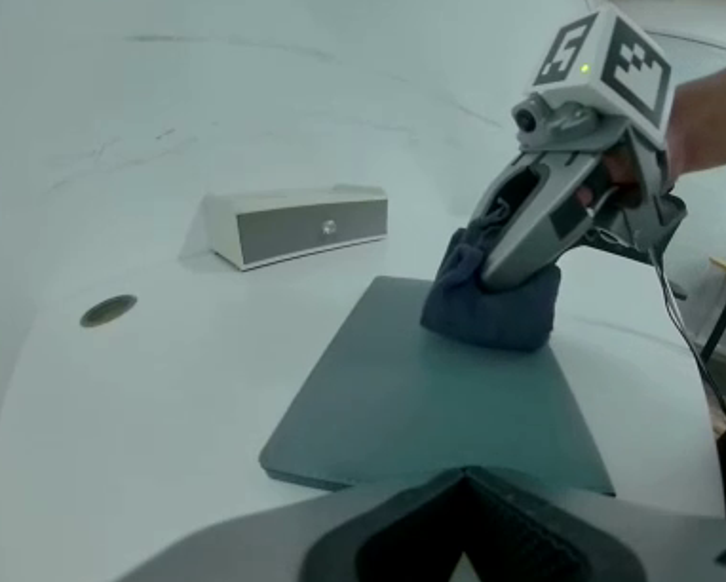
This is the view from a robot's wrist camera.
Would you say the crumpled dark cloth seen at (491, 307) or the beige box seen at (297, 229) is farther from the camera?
the beige box

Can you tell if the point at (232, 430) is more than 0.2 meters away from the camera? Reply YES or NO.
NO

